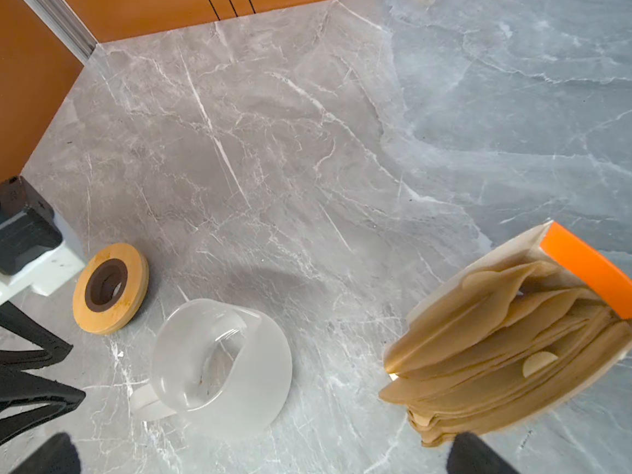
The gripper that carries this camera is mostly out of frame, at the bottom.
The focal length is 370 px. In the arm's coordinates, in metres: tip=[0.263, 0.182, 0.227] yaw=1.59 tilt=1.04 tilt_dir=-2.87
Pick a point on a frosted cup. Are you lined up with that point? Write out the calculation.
Frosted cup: at (245, 362)
Where the gripper would land if lowered straight down: (382, 458)
Error right in the image ≈ -0.075 m
Error up in the image ≈ 0.056 m
Image right, in the arm's axes = (cos(yaw), sin(yaw)) = (cos(1.59), sin(1.59)) = (-0.019, 1.000)
Image up, in the arm's axes = (-sin(yaw), cos(yaw)) = (-1.000, -0.019)
Move = error right · image right + error up · image up = -0.075 · (-0.019, 1.000) + 0.056 · (-1.000, -0.019) = (-0.055, -0.076) m
Goal = tip + move = (0.263, 0.182) + (-0.055, -0.076) = (0.208, 0.106) m
Distance to move = √((-0.055)² + (-0.076)²) = 0.094 m
Lined up (within 0.02 m)? 0.094 ≥ 0.02, so no
